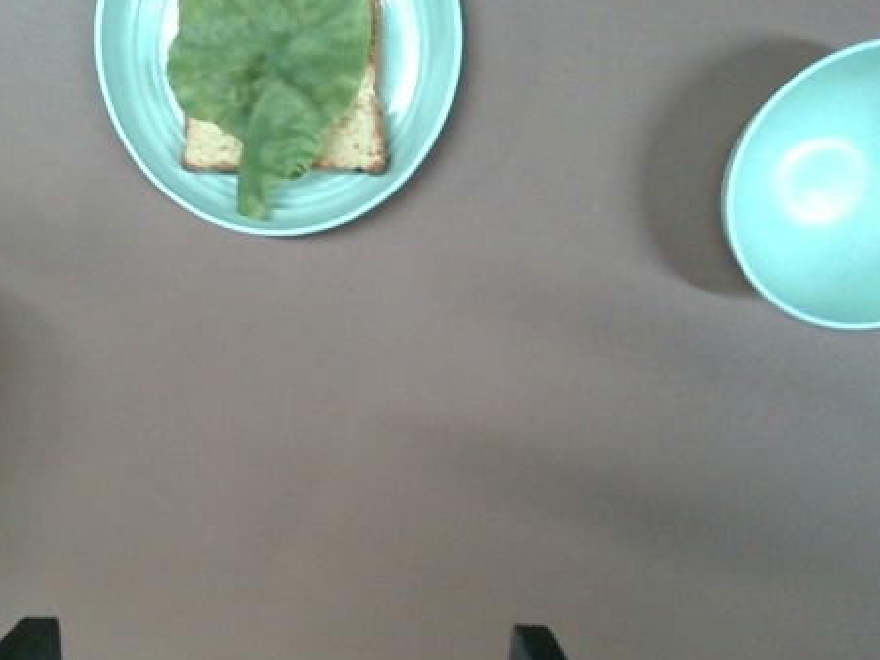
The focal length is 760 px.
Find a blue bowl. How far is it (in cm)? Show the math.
Position in the image: (841, 177)
Endpoints: (839, 52), (839, 327)
Apparent size = 327 − 52 = 275 px
Actual size ≈ 13.1 cm
Distance = focal length × actual size ÷ apparent size = 760 × 13.1 ÷ 275 = 36.2 cm
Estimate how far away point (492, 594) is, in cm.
50.2
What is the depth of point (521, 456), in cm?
47.4
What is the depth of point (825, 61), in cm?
34.9
